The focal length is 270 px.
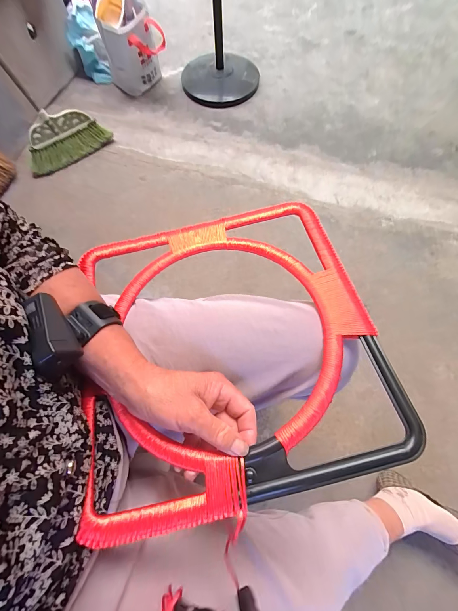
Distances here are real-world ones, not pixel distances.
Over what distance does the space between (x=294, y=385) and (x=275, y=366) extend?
0.04 metres

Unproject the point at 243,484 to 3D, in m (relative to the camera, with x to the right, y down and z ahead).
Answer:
(0.013, 0.160, 0.239)

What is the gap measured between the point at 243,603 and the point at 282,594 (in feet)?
0.35

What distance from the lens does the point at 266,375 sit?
293 millimetres

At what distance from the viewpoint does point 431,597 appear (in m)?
0.62

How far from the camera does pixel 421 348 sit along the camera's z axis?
0.83 m

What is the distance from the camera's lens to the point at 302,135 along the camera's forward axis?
128.8 centimetres

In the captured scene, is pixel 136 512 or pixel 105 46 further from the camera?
pixel 105 46

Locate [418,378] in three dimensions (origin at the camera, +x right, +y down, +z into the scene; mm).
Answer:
(577, 222, 812)

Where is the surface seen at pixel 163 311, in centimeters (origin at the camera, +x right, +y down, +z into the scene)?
(-8.0, 0.7, 32.8)

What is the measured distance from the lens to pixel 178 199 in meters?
1.09

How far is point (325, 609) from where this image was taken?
12.59 inches

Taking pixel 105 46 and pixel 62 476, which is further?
pixel 105 46

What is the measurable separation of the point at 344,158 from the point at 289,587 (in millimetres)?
1382

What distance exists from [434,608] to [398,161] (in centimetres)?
144.7

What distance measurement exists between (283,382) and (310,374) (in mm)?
32

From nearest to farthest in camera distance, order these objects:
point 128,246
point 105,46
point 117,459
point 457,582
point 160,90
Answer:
point 117,459 → point 128,246 → point 457,582 → point 105,46 → point 160,90

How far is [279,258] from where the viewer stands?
0.34m

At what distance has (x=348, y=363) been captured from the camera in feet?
0.99

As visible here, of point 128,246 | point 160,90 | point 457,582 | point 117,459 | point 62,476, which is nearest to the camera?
point 62,476

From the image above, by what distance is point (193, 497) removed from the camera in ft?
0.79

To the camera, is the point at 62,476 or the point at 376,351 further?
the point at 376,351

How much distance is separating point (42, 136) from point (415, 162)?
1564 millimetres
